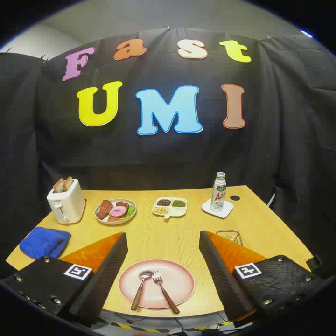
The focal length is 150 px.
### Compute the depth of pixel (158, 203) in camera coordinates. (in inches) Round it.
approximately 28 in

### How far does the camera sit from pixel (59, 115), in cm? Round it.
approximately 71 cm

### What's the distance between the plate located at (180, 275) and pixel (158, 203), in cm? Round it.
approximately 44 cm

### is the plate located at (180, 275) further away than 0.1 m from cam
yes

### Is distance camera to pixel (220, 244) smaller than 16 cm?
yes

